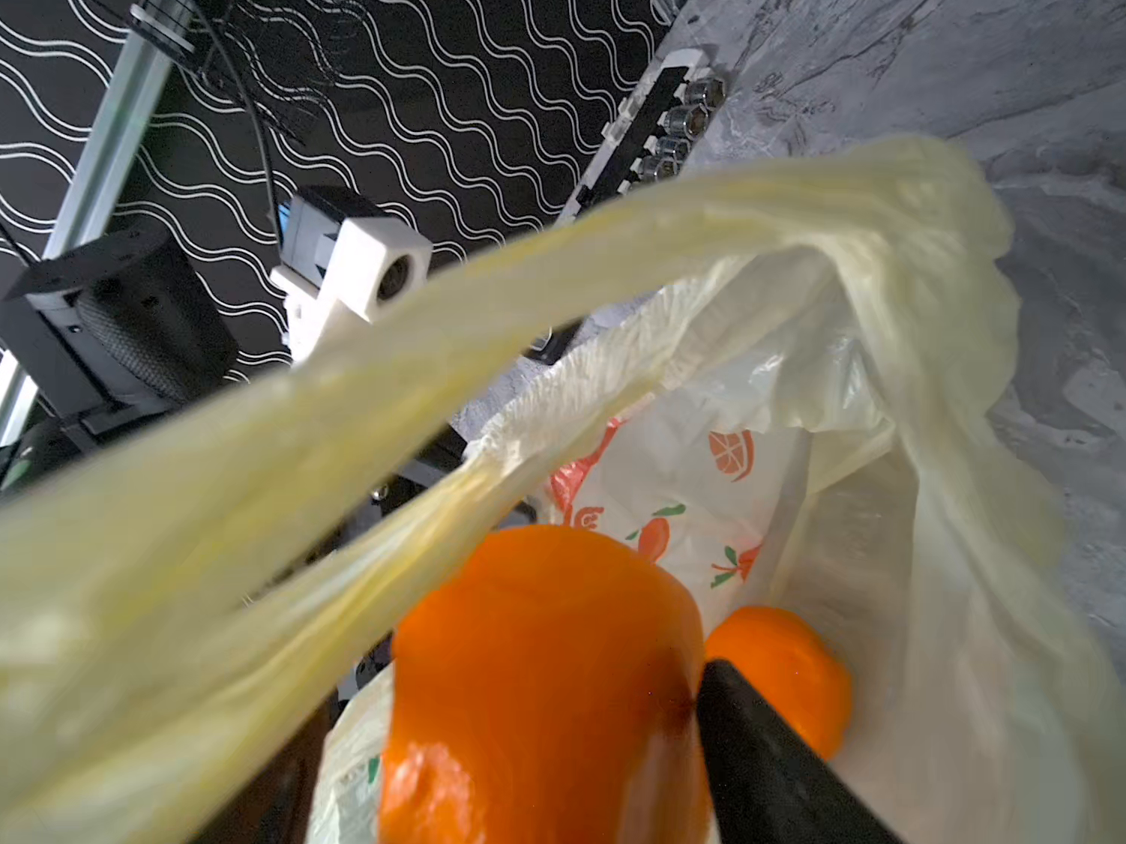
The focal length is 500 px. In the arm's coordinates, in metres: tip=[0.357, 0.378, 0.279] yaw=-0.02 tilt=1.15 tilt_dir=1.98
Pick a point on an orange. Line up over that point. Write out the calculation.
Orange: pixel (793, 668)
Spot straight below the gripper: (834, 708)
Error right in the image ~ -0.009 m
Error up in the image ~ 0.015 m
Image right, in the arm's axes = (cos(yaw), sin(yaw)) = (cos(-0.02), sin(-0.02)) = (1.000, -0.020)
Image up, in the arm's axes = (-sin(yaw), cos(yaw)) = (0.020, 1.000)
Move = error right * image right + error up * image up = -0.009 * (1.000, -0.020) + 0.015 * (0.020, 1.000) = (-0.009, 0.015) m
New position = tip + move = (0.357, 0.378) + (-0.009, 0.015) = (0.348, 0.393) m
Distance to move = sqrt((-0.009)**2 + 0.015**2) = 0.017 m
Lined up before moving (within 0.02 m)? 0.017 < 0.02, so yes
